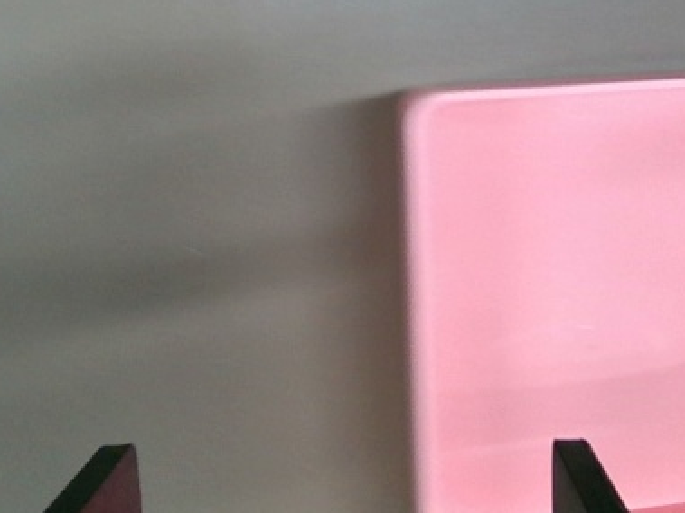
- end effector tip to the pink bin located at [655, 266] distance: 322 mm
